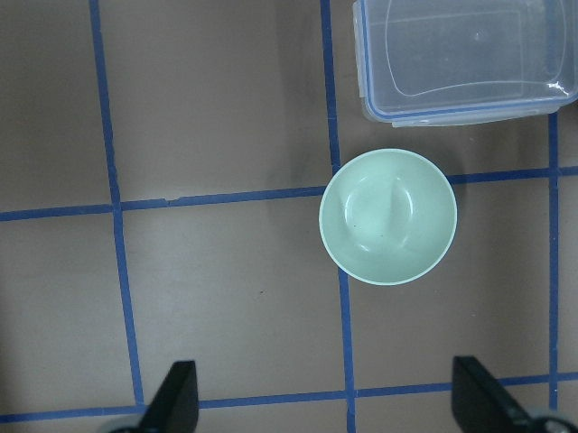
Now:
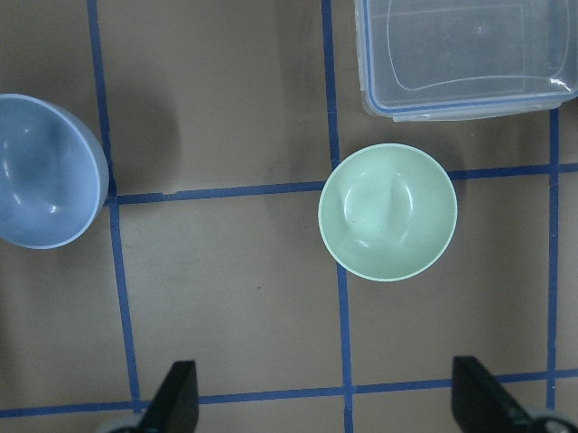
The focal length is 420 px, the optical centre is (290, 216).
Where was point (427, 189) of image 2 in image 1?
[427, 194]
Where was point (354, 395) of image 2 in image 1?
[357, 399]
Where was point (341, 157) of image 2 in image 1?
[342, 162]
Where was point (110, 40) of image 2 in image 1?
[113, 49]
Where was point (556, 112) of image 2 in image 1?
[555, 116]
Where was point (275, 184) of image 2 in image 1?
[276, 189]
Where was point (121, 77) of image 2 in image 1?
[124, 85]
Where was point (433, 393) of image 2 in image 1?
[436, 397]
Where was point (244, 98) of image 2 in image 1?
[245, 105]
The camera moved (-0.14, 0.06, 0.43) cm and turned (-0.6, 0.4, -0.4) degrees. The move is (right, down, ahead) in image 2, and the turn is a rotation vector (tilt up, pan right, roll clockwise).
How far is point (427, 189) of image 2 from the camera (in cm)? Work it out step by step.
Match in image 1: (427, 194)
Lens distortion: small
With the camera's turn undone = (427, 194) rotated by (0.6, -0.4, 0.4) degrees = (424, 191)
Parallax in x = 424 − 427 = -3 px, too small to triangulate
Depth by eye ≈ 42.7 cm
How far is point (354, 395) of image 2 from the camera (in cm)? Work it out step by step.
Match in image 1: (357, 399)
Lens distortion: small
With the camera's turn undone = (357, 399) rotated by (0.6, -0.4, 0.4) degrees = (352, 394)
Parallax in x = 352 − 354 = -2 px, too small to triangulate
Depth by eye ≈ 48.9 cm
